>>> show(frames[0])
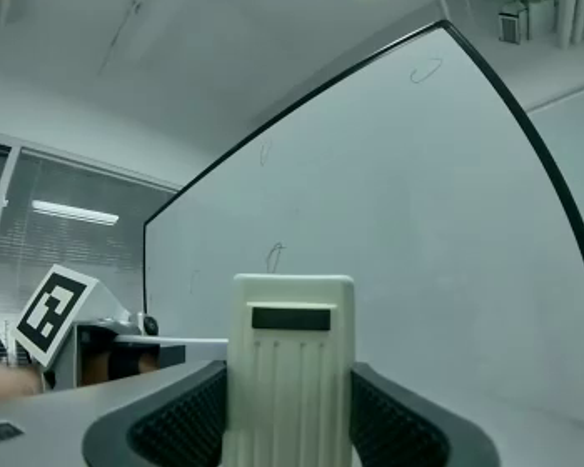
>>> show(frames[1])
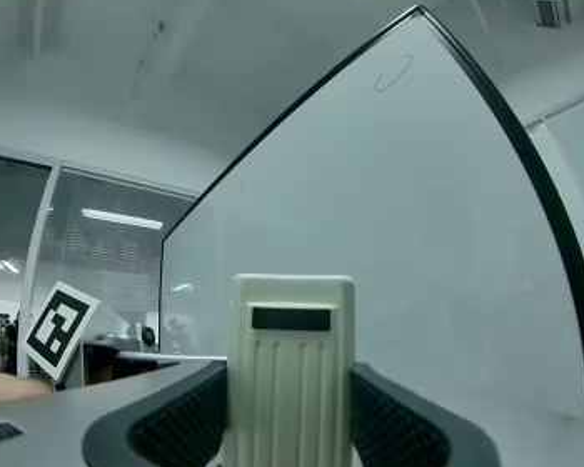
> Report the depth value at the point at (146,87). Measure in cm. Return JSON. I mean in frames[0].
{"result_cm": 196.7}
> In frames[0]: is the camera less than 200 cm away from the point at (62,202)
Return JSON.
{"result": true}
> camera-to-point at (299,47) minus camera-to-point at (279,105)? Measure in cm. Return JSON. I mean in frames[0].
{"result_cm": -69.6}
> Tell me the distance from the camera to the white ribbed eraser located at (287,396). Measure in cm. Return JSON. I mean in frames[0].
{"result_cm": 8.9}
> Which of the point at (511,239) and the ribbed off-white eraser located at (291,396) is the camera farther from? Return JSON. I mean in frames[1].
{"result": "point at (511,239)"}
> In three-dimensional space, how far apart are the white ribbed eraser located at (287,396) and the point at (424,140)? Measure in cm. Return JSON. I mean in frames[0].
{"result_cm": 44.6}
